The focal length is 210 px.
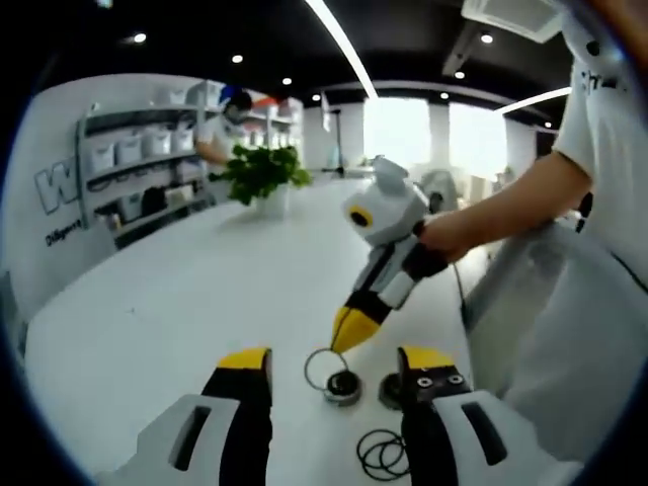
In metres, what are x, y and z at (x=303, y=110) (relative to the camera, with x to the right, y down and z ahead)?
(-0.668, -3.386, 4.503)

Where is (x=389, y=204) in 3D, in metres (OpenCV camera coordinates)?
(0.057, -0.043, 0.199)

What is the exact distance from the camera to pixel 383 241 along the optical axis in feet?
0.771

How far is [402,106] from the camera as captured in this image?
13.473ft

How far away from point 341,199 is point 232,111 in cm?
102.0

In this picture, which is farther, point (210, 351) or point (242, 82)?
point (242, 82)

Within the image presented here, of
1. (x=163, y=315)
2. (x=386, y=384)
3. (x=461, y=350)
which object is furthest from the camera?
(x=163, y=315)

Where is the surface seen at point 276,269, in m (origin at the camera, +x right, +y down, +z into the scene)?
(-0.115, 0.045, 0.452)

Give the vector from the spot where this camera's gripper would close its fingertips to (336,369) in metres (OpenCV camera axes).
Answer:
(0.004, 0.083, 0.111)

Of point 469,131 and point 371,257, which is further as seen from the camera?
point 469,131

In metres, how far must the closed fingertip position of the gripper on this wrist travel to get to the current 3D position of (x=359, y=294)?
0.117

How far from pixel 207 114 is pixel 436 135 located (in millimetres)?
4680

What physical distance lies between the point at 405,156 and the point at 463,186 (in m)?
1.604

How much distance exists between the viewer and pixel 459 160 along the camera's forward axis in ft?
13.648

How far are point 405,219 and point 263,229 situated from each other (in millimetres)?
588

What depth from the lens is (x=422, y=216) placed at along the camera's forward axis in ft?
0.684

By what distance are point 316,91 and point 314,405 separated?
17.758 ft

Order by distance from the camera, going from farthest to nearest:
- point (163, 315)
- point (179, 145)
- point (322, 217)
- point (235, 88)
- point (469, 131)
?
point (469, 131) > point (235, 88) > point (179, 145) > point (322, 217) > point (163, 315)

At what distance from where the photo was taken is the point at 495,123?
3388mm

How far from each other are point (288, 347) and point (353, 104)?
5.571 metres

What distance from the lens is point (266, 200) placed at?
0.805 meters

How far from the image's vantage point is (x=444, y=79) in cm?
289.0

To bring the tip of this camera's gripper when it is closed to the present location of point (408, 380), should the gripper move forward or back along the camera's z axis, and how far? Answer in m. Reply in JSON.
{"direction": "back", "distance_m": 0.043}

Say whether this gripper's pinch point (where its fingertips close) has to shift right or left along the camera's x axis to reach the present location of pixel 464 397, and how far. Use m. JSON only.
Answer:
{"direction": "right", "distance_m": 0.044}

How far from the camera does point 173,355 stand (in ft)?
0.729

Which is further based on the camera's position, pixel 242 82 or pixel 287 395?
pixel 242 82

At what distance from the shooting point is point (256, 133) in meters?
3.175
